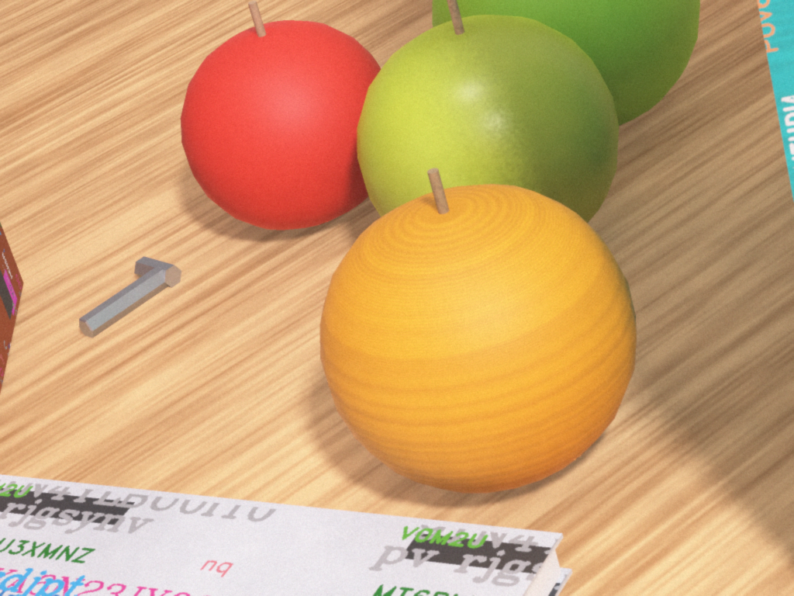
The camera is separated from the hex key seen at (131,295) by 62 cm.
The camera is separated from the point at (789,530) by 46 cm.
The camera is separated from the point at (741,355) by 52 cm.
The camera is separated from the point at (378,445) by 48 cm.
